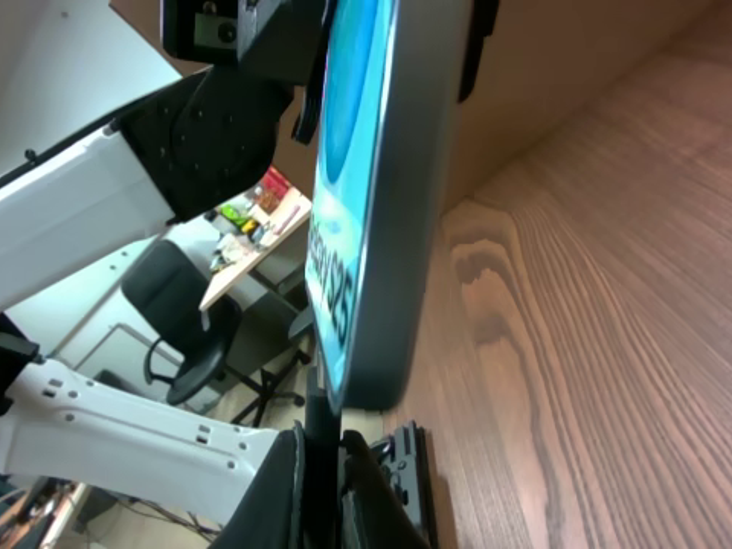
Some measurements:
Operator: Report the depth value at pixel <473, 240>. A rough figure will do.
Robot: around 71cm
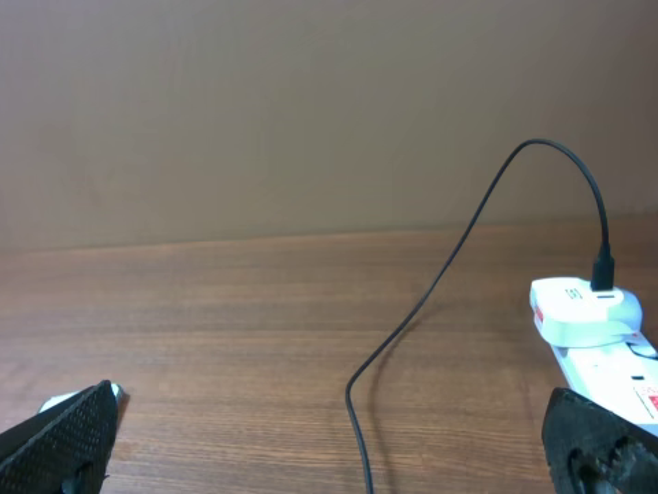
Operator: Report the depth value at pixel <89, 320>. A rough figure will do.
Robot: around 51cm
